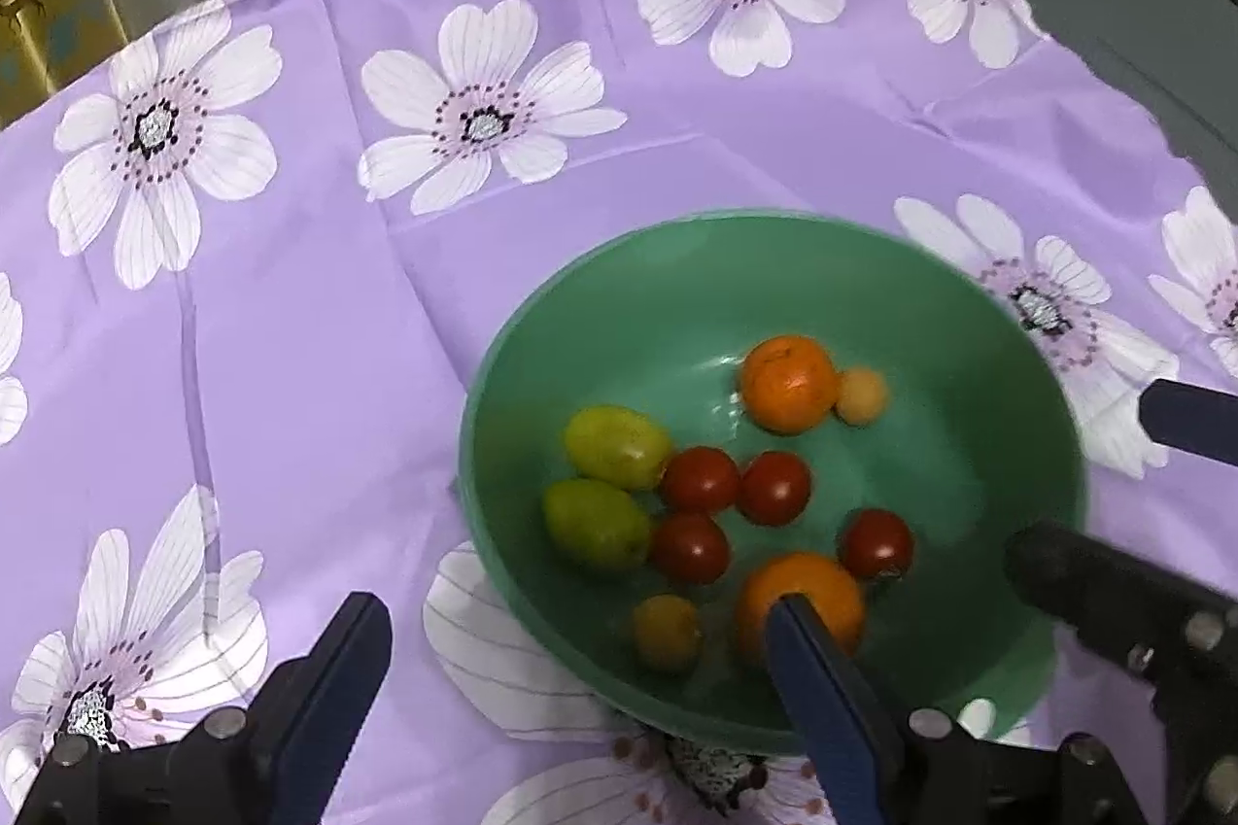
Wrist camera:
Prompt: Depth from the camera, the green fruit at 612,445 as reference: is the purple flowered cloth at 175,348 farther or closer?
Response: Farther

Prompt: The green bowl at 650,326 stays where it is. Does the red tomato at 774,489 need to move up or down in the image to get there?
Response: Up

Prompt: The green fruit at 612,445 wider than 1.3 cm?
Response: Yes

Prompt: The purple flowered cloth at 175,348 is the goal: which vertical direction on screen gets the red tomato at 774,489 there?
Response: Up

